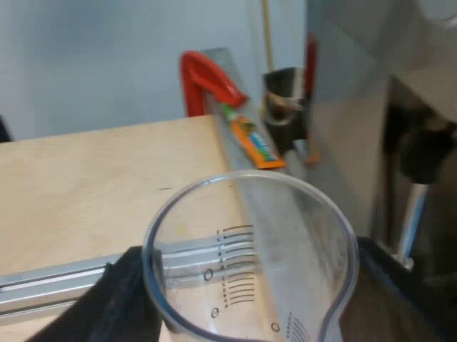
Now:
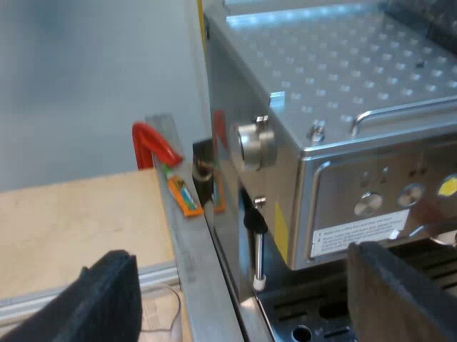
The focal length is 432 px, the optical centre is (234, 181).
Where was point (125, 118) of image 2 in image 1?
[165, 71]
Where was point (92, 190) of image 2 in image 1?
[130, 140]
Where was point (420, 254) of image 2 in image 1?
out of view
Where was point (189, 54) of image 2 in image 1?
out of view
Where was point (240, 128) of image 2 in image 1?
out of view
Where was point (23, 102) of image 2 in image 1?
[51, 49]
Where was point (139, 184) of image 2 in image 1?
[189, 134]
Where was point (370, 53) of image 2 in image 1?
out of view
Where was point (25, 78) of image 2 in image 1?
[53, 21]
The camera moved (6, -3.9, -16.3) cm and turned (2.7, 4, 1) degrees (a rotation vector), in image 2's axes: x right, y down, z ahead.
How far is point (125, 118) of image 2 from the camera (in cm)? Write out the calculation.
Match in image 1: (165, 71)
Lens distortion: small
Corrected for the turn = (165, 71) rotated by (-2.7, -4, -1) degrees = (133, 93)
Disparity in y = 93 - 118 = -25 px
Pixels from centre = 93 - 181 = -88 px
Depth = (focal length * move down - pixels from centre * move ahead) / disparity = (432 * (-3.9) - (-88) * (-16.3)) / (-25) = (-1684.8 - 1434.4) / (-25) = -3119.2 / (-25) = 124.8 cm
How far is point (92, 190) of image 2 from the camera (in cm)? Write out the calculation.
Match in image 1: (130, 140)
Lens distortion: small
Corrected for the turn = (130, 140) rotated by (-2.7, -4, -1) degrees = (97, 162)
Disparity in y = 162 - 190 = -28 px
Pixels from centre = 162 - 181 = -19 px
Depth = (focal length * move down - pixels from centre * move ahead) / disparity = (432 * (-3.9) - (-19) * (-16.3)) / (-28) = (-1684.8 - 309.7) / (-28) = -1994.5 / (-28) = 71.2 cm
